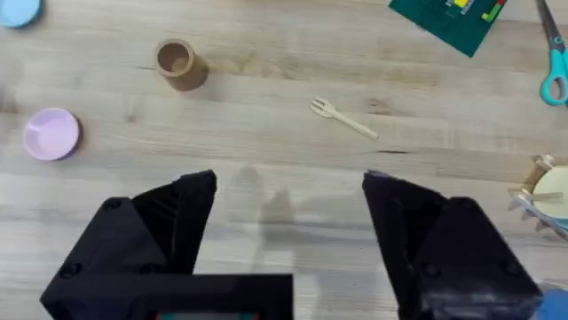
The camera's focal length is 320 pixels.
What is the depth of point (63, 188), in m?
0.475
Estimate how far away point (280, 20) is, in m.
0.528
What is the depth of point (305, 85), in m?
0.511
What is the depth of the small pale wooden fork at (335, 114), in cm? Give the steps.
Actual span ~ 11.3 cm
Edge pixels: (311, 102), (377, 135)
Apparent span = sqrt((377 - 311)**2 + (135 - 102)**2) = 74 px
Depth = focal length * actual span / apparent span = 320 * 11.3 / 74 = 48.9 cm
